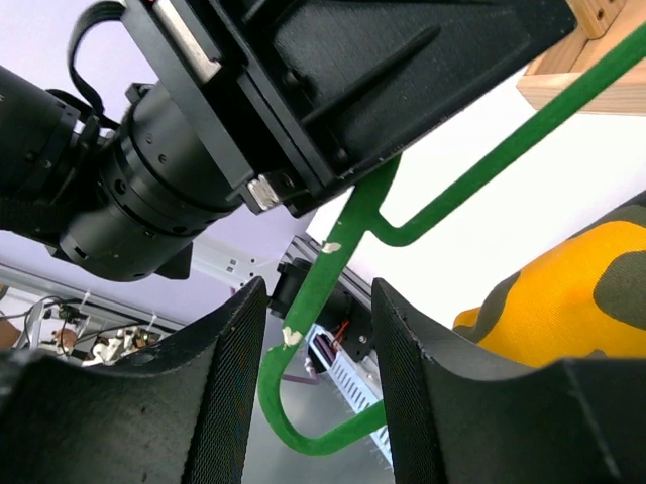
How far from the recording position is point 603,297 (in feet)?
0.425

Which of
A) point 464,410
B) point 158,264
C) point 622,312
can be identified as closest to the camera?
point 464,410

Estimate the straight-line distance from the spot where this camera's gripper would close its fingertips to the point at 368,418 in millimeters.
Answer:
89

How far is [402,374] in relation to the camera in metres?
0.092

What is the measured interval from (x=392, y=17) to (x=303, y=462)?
592 mm

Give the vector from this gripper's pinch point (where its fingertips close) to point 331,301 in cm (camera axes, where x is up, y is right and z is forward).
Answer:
(-7.3, 1.3, 44.8)

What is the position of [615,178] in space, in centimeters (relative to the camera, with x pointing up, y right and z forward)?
(6.1, 28.3, 38.1)

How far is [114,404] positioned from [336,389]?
0.560 metres

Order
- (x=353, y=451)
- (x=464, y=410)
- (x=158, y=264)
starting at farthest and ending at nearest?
(x=353, y=451), (x=158, y=264), (x=464, y=410)

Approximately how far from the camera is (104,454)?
0.152 feet

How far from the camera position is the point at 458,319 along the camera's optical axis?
0.172 m

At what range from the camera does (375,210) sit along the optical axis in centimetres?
14.8

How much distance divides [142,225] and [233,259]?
364mm

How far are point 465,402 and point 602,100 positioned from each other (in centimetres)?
47.7

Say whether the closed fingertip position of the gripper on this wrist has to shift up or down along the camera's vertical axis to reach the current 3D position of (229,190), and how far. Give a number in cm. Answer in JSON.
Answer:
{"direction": "up", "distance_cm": 3.8}

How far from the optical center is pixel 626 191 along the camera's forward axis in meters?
0.368

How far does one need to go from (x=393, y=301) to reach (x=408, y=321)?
0.056 feet

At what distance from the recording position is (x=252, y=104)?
0.403 ft

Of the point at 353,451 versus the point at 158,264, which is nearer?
the point at 158,264

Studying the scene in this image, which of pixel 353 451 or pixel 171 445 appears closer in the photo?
pixel 171 445

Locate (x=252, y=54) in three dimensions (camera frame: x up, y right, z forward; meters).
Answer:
(0.057, -0.022, 0.120)

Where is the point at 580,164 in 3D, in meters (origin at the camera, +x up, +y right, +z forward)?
(0.082, 0.273, 0.416)

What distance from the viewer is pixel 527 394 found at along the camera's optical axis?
42 mm

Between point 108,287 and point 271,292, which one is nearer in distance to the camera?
point 271,292

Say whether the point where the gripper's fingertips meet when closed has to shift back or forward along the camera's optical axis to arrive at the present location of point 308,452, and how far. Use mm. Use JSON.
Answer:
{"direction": "forward", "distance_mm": 61}

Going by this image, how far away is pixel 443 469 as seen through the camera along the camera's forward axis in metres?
0.069

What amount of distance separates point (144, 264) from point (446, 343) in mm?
148
